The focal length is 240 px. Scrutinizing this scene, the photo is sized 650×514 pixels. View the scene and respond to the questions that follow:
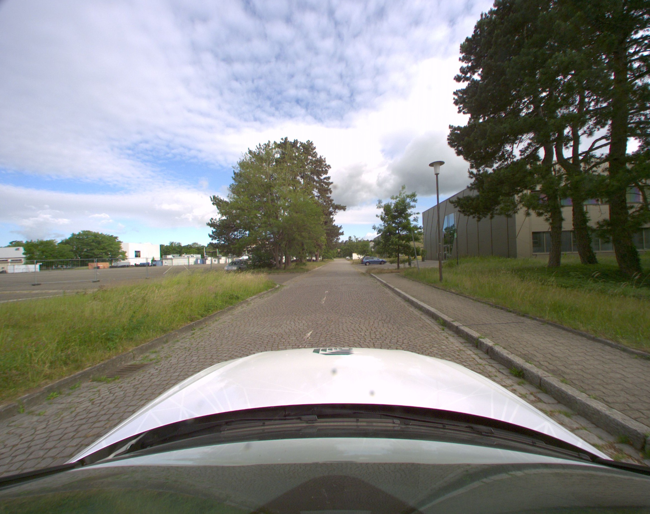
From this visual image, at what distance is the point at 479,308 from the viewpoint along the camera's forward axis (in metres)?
6.20

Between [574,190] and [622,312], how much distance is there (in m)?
6.38

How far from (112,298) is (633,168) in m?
16.7

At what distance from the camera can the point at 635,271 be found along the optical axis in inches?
455

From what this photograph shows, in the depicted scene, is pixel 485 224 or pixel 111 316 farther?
pixel 485 224

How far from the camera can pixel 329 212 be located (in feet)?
124

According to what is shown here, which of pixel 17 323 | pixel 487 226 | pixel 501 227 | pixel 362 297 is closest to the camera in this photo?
pixel 17 323

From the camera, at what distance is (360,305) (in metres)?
7.57

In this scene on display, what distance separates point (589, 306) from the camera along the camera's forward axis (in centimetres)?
530

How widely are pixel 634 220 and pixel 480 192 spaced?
5988mm

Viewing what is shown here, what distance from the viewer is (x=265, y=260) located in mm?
27323

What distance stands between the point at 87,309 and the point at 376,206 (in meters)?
21.1

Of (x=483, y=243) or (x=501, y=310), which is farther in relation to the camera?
(x=483, y=243)

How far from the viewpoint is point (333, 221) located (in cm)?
6639

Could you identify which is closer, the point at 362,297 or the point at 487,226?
the point at 362,297

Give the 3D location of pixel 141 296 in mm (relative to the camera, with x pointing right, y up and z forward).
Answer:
(-5573, -1204, 7212)

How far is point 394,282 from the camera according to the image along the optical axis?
1335 centimetres

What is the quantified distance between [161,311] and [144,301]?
60.4 inches

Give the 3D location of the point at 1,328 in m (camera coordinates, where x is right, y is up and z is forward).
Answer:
(-6.52, -1.42, 4.83)

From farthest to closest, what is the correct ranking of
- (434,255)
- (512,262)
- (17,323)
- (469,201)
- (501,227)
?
(434,255), (501,227), (512,262), (469,201), (17,323)

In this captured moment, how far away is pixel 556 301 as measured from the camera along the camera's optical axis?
521cm

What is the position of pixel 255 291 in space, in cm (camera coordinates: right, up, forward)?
(-339, -161, 1112)

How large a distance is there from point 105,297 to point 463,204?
16.4 meters
